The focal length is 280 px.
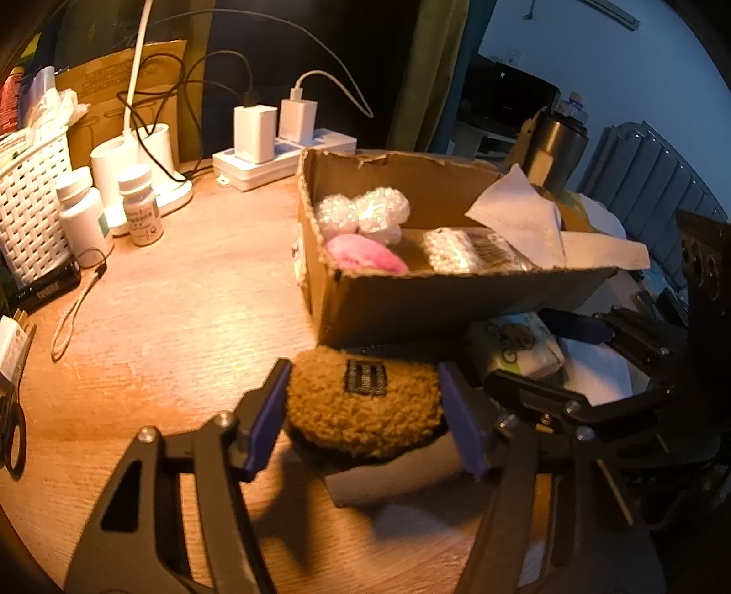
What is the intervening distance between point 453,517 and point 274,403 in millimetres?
102

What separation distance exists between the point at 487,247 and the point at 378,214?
3.38 inches

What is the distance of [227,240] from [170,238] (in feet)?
0.176

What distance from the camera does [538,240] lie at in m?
0.213

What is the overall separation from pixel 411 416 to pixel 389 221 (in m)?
0.127

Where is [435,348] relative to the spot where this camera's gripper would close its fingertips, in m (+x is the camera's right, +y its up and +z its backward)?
(0.045, 0.002, -0.036)

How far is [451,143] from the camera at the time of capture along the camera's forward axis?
1049mm

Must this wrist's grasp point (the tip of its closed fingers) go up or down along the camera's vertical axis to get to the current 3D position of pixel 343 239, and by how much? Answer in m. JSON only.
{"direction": "up", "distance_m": 0.061}

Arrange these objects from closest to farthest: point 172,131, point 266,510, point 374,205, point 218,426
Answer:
point 218,426
point 266,510
point 374,205
point 172,131

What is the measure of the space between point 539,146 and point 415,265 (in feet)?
1.013

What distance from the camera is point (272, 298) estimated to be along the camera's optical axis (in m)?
0.171

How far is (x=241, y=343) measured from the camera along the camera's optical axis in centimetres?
14.4

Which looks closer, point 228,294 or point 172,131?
point 228,294

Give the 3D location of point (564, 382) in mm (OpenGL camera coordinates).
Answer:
(149, -64, -161)

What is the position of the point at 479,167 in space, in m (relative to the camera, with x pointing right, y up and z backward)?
(0.105, 0.116, -0.220)

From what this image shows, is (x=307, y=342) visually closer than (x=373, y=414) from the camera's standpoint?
No

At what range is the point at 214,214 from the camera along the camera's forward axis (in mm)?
221

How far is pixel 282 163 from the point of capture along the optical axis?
0.889ft

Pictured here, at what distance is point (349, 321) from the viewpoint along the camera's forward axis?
12.6cm

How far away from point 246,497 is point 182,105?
1.432ft

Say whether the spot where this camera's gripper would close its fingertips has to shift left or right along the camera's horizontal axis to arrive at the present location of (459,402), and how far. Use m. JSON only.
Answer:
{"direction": "right", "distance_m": 0.033}

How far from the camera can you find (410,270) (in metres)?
0.205

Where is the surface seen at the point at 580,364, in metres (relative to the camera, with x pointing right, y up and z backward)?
(0.178, -0.056, -0.175)

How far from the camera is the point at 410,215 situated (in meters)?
0.236

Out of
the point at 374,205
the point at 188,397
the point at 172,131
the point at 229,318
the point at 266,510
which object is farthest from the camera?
the point at 172,131

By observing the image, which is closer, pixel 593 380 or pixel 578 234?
pixel 593 380

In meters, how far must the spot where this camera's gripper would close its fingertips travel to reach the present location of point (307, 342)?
0.040
